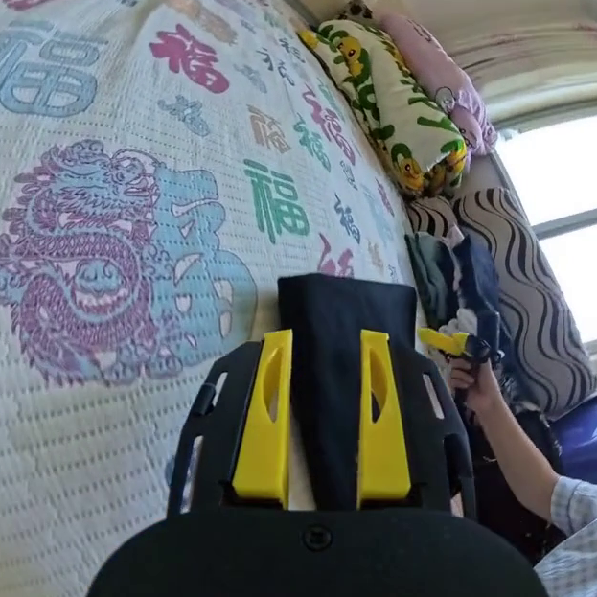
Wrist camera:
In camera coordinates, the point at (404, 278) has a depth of 618 millimeters.
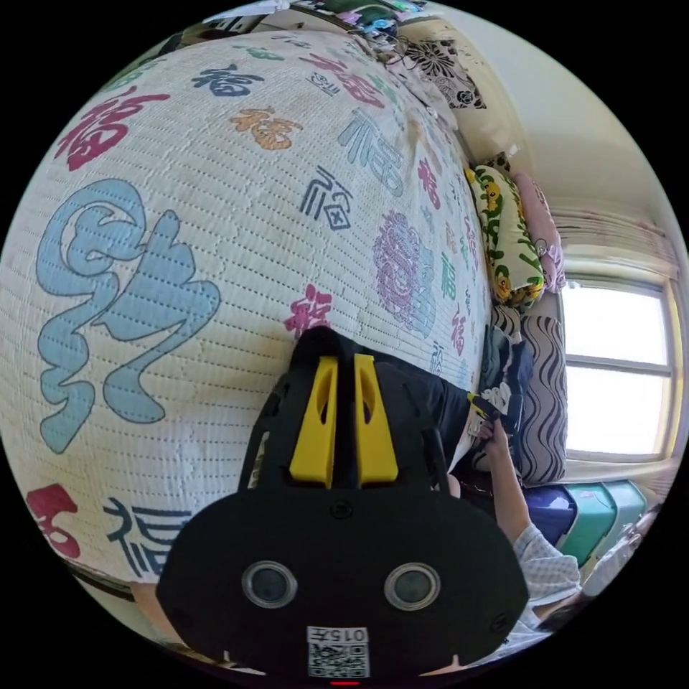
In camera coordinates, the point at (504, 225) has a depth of 736 millimeters.
